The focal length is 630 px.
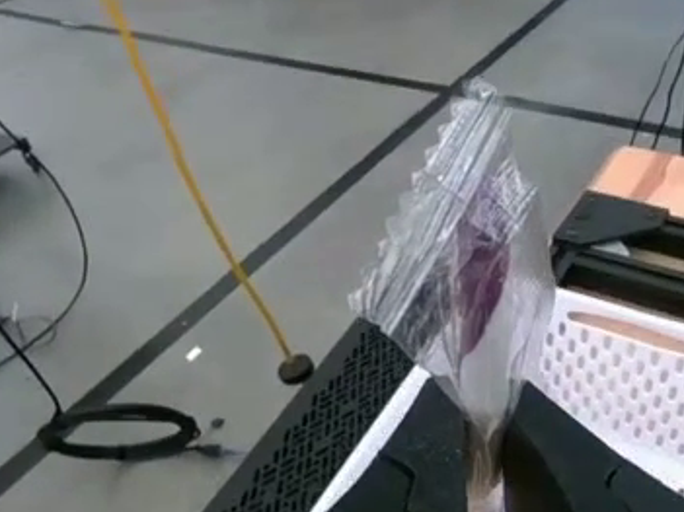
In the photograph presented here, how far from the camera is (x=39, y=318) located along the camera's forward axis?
1847mm

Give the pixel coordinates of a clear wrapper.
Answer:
[470,269]

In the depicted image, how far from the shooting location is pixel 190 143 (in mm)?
2519

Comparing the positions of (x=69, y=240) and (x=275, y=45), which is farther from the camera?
(x=275, y=45)

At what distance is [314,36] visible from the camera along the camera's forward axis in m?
3.167

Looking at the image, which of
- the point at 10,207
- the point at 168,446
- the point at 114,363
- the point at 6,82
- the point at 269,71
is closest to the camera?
the point at 168,446

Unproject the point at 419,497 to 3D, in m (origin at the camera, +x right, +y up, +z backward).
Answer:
(0.008, -0.025, -0.064)

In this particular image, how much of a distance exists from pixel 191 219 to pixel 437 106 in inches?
39.52

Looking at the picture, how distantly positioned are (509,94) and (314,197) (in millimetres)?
902

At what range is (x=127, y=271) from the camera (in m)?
1.942

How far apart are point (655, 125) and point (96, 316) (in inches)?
73.16

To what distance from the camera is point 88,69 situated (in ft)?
10.820

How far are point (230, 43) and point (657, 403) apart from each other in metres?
3.274

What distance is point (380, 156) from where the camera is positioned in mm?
2201

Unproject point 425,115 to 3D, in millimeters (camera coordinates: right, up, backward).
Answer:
(319, 523, -2371)

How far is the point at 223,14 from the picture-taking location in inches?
143.36

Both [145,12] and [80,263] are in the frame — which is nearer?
[80,263]

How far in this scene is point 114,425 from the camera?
1.445m
